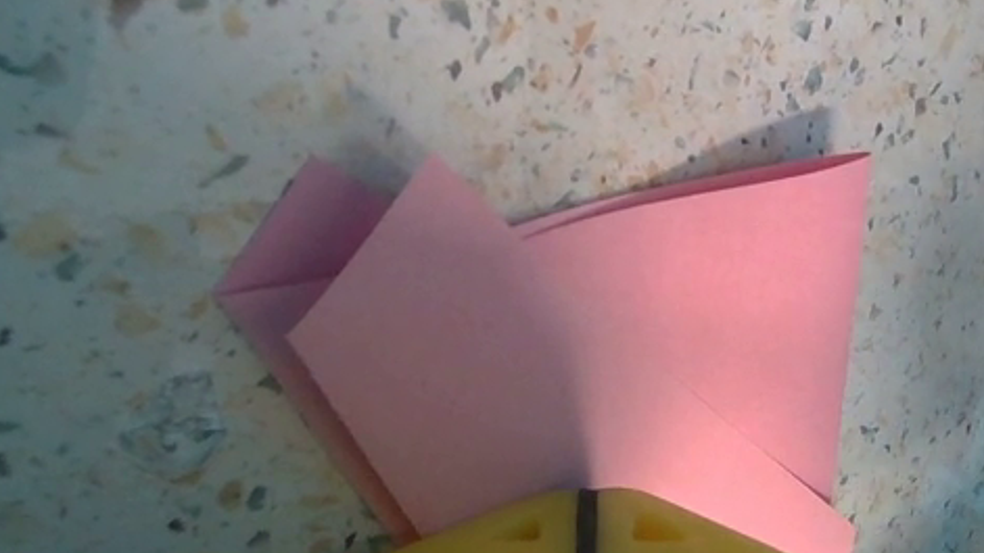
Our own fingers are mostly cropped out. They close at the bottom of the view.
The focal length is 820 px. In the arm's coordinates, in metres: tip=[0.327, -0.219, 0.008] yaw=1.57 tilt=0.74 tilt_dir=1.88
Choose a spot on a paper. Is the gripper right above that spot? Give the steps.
Paper: at (502, 364)
Where the gripper would land: (573, 522)
Gap right in the image ~ -0.010 m
Gap up in the image ~ 0.024 m
Image right, in the arm's axes = (cos(yaw), sin(yaw)) = (cos(1.57), sin(1.57)) = (0.001, 1.000)
Image up, in the arm's axes = (-sin(yaw), cos(yaw)) = (-1.000, 0.001)
Move = gap right * image right + gap up * image up = -0.010 * (0.001, 1.000) + 0.024 * (-1.000, 0.001) = (-0.024, -0.010) m
New position = tip + move = (0.327, -0.219) + (-0.024, -0.010) = (0.303, -0.229) m
Distance to move = sqrt((-0.024)**2 + (-0.010)**2) = 0.026 m
Lined up (within 0.02 m)? 0.026 >= 0.02, so no
